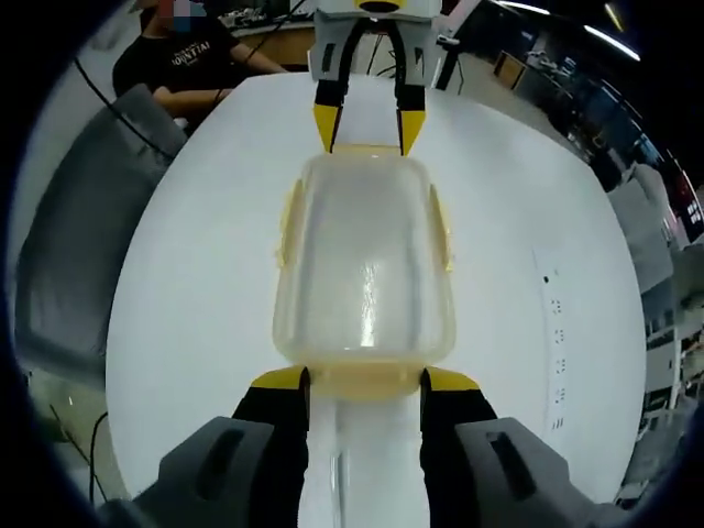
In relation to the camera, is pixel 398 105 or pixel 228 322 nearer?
pixel 398 105

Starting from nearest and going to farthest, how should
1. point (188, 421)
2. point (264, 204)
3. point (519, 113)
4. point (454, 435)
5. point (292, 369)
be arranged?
point (454, 435)
point (292, 369)
point (188, 421)
point (264, 204)
point (519, 113)

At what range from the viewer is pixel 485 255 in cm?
25.1

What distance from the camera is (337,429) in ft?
0.548

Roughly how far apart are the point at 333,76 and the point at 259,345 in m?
0.237

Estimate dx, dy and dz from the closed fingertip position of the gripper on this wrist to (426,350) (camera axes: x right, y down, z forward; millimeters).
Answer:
(44, 15, 57)

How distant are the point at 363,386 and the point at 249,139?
0.358 m

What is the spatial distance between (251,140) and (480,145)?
393 millimetres

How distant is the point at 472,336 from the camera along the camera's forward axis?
212 mm

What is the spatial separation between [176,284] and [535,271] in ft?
1.456

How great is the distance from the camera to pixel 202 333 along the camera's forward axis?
0.598ft

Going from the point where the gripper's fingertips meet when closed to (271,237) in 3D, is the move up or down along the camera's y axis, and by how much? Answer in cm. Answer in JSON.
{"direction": "up", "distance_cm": 8.7}

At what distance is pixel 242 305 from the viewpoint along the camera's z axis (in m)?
0.199

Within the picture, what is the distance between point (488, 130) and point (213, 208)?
1.737 feet

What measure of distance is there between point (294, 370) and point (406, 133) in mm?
190

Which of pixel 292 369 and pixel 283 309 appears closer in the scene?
pixel 292 369

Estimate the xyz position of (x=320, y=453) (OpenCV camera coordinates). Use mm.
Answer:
(-36, 165, 156)

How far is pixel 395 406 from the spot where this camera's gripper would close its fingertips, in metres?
0.089

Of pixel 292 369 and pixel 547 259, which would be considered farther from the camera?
pixel 547 259

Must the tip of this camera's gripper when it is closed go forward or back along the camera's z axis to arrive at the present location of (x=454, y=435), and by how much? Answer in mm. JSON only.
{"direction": "back", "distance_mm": 74}

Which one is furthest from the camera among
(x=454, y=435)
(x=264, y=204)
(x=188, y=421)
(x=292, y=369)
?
(x=264, y=204)

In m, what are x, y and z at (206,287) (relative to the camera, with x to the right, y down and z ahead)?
(-0.158, 0.021, 0.200)

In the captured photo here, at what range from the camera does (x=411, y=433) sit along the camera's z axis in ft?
0.559

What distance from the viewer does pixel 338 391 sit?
11.6 cm

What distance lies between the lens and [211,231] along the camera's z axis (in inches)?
8.80

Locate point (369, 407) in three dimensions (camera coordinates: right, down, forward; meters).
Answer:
(0.007, 0.123, 0.178)

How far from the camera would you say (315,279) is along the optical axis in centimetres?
20.1
